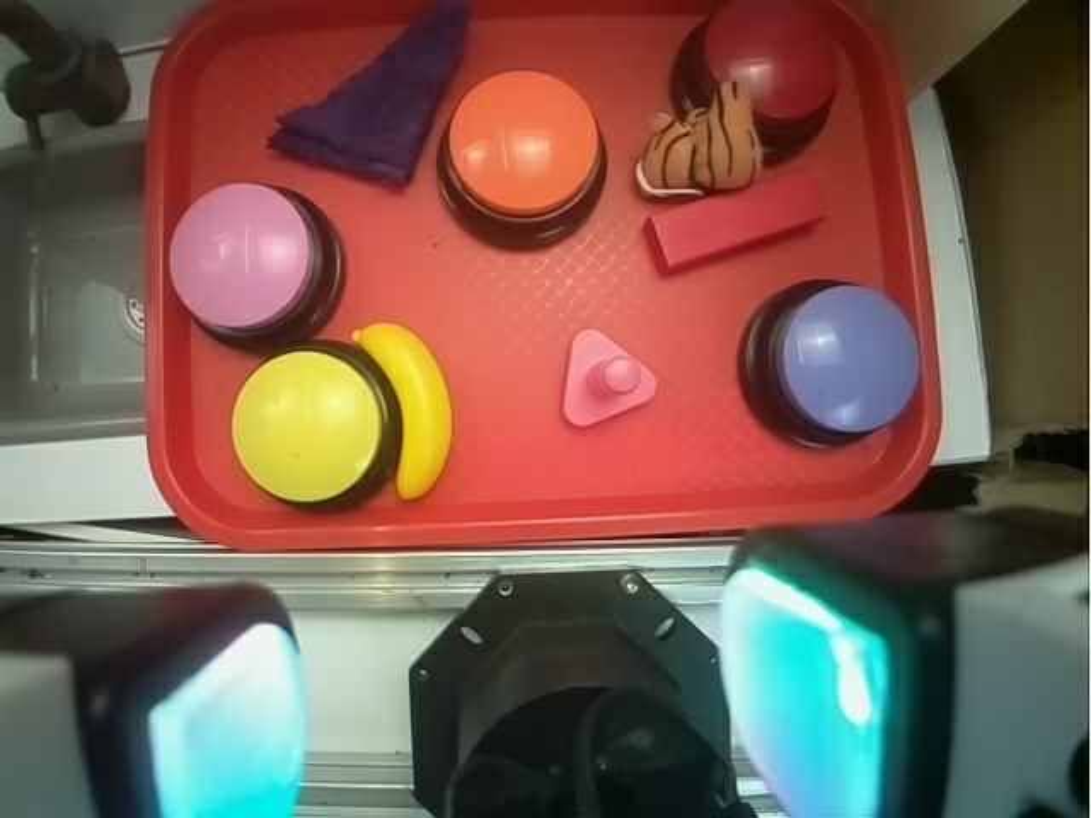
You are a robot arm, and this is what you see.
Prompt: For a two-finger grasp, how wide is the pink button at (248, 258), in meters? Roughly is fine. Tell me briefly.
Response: Around 0.07 meters across.

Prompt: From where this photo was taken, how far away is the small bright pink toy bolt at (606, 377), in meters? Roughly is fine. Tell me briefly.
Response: It's roughly 0.24 meters from the lens.

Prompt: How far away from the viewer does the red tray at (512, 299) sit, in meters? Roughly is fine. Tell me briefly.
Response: It's roughly 0.29 meters from the lens.

